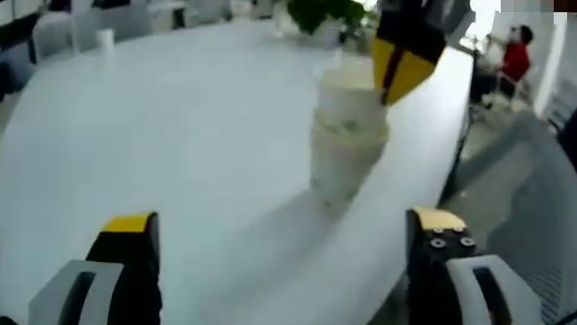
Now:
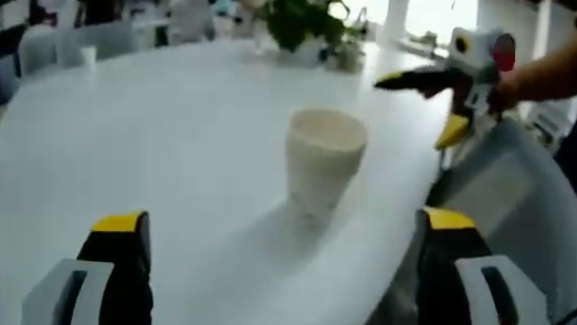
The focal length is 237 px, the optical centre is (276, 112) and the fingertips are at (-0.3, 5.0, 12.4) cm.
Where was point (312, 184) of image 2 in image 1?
[331, 172]
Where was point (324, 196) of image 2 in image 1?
[343, 184]
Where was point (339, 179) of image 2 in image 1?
[361, 165]
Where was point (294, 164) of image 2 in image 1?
[314, 150]
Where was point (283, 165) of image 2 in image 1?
[304, 149]
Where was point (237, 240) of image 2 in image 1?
[252, 229]
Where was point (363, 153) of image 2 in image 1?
[383, 141]
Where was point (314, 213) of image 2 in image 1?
[332, 202]
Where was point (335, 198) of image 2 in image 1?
[354, 186]
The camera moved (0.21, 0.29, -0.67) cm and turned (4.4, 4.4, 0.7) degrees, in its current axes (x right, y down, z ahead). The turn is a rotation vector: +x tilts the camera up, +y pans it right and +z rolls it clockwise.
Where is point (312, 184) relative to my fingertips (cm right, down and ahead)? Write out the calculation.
In image 1: (331, 172)
Lens distortion: small
Without the rotation = (331, 172) rotated by (-4.4, -4.4, -0.7) degrees = (314, 190)
Parallax in y = 190 − 184 = 6 px, too small to triangulate
Depth ≈ 19.3 cm
Right of the camera ≈ 3.0 cm
Down from the camera ≈ 6.1 cm
Offset = (right, down, depth) − fingertips = (3.0, 6.1, 19.3) − (-0.3, 5.0, 12.4) = (3.3, 1.1, 6.9) cm
Between the fingers? no
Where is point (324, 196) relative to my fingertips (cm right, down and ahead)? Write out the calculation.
In image 1: (343, 184)
Lens distortion: small
Without the rotation = (343, 184) rotated by (-4.4, -4.4, -0.7) degrees = (326, 202)
Parallax in y = 202 − 196 = 6 px, too small to triangulate
Depth ≈ 19.6 cm
Right of the camera ≈ 4.2 cm
Down from the camera ≈ 7.3 cm
Offset = (right, down, depth) − fingertips = (4.2, 7.3, 19.6) − (-0.3, 5.0, 12.4) = (4.5, 2.3, 7.2) cm
Between the fingers? no
